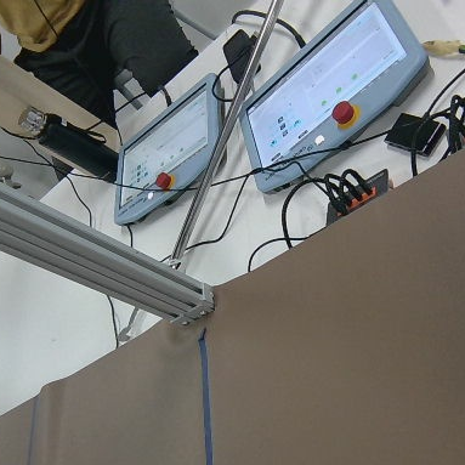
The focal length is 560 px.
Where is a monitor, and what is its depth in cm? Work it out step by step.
Location: (366, 61)
Opposite edges: (253, 164), (406, 24)
Apparent size = √((406 - 253)² + (164 - 24)²) = 207 px
True size ≈ 29.0 cm
Depth = focal length × true size / apparent size = 560 × 29.0 / 207 = 78.5 cm
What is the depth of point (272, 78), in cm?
92.5
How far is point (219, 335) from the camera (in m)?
0.680
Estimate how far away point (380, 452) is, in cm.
48.8
